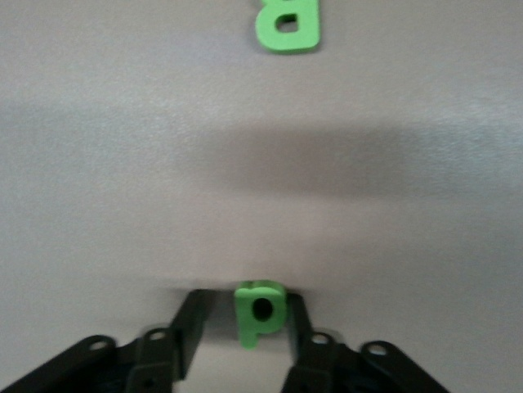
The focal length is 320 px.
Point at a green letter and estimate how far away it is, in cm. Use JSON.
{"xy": [276, 12], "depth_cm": 12.2}
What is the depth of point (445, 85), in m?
0.128
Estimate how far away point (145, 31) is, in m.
0.129
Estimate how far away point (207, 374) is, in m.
0.158
